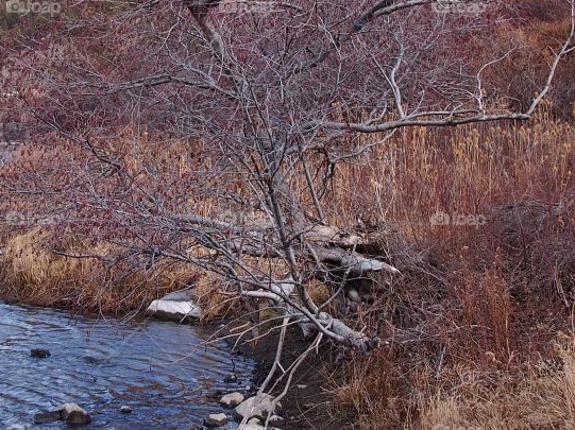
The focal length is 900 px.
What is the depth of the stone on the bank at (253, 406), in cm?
639.1
